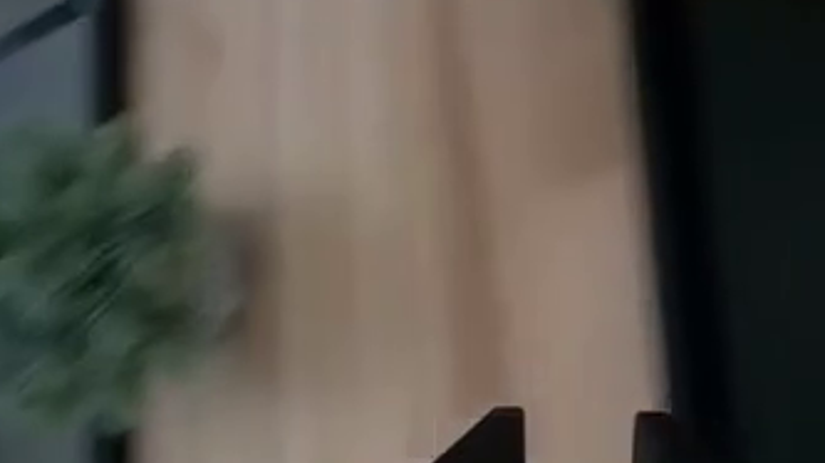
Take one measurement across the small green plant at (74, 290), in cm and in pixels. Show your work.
Actual span: about 13.7 cm
Endpoints: (53, 130), (92, 422)
Span in the image = sqrt((92 - 53)^2 + (422 - 130)^2) = 295 px
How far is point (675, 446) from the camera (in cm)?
9.3
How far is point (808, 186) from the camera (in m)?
0.290
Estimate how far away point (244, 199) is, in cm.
45.7
